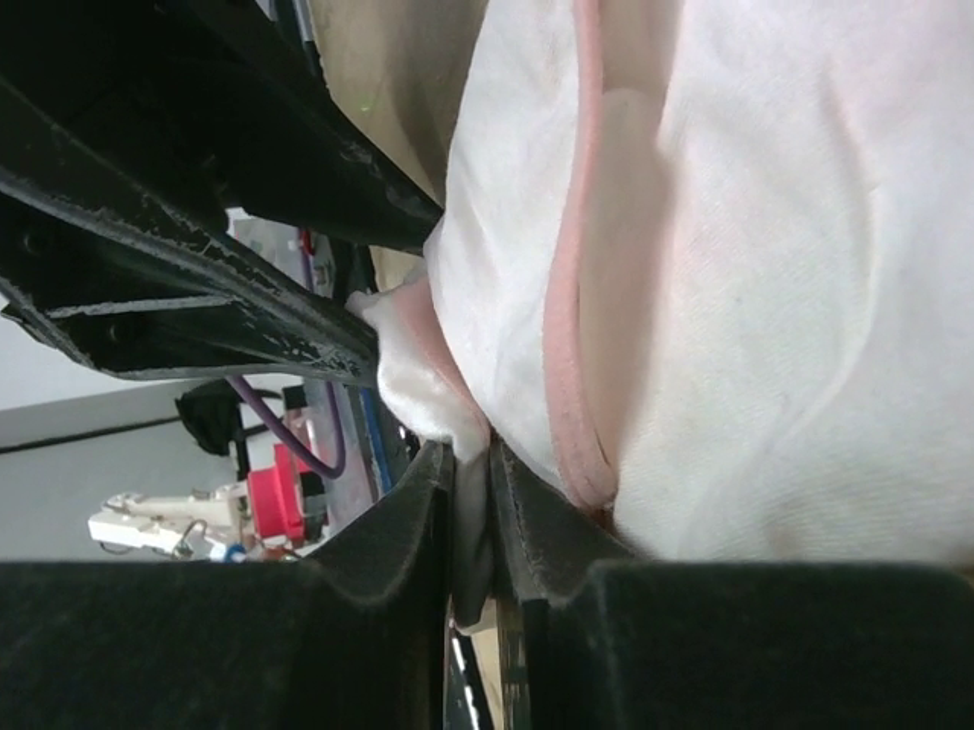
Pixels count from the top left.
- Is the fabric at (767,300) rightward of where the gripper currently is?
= Yes
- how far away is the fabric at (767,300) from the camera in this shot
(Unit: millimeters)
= 75
